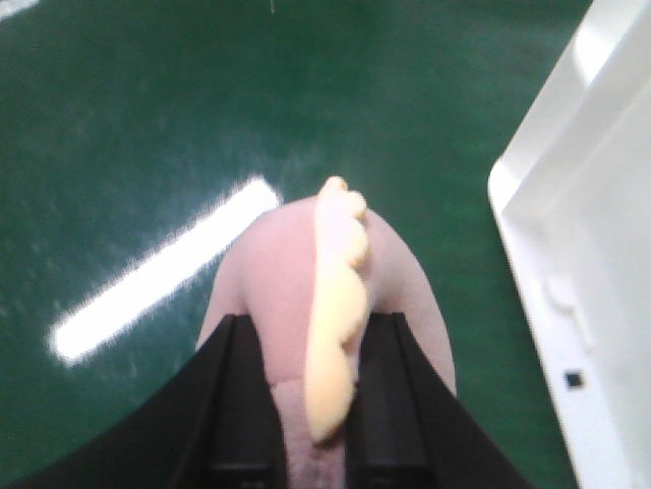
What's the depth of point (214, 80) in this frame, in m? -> 0.276
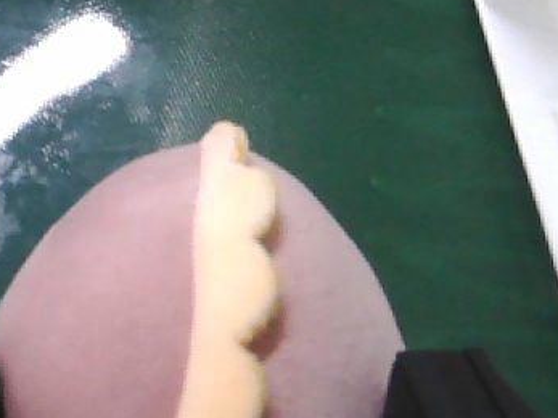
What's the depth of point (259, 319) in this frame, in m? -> 0.108
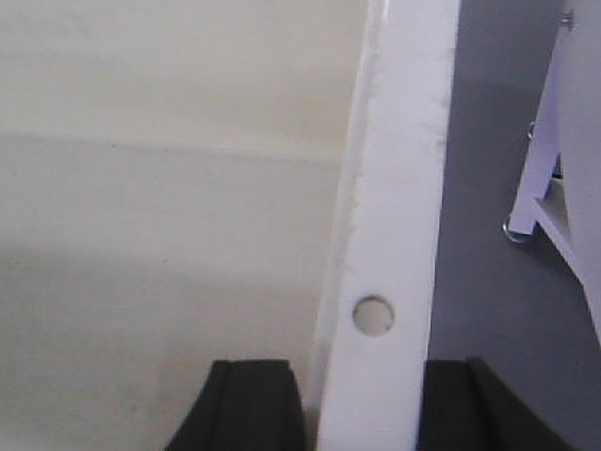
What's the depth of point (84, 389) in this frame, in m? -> 0.339
